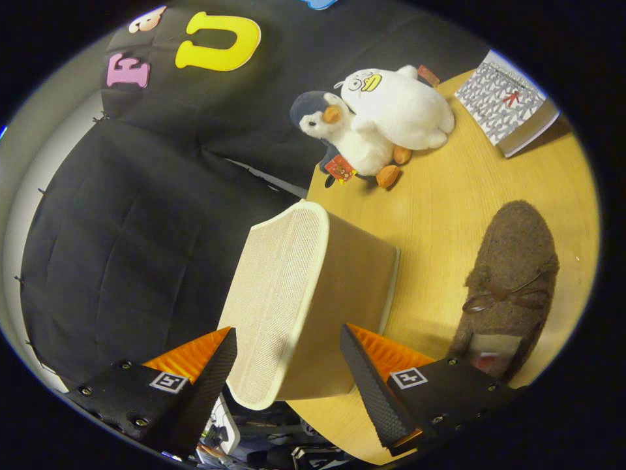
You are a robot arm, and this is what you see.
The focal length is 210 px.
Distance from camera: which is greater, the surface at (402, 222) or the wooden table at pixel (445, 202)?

the surface at (402, 222)

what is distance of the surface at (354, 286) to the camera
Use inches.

~8.7 in

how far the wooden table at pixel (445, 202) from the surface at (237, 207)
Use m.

~0.869 m

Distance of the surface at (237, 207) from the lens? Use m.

~0.937 m

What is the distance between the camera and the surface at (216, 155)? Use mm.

~921 mm

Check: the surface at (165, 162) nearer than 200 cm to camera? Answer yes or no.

yes

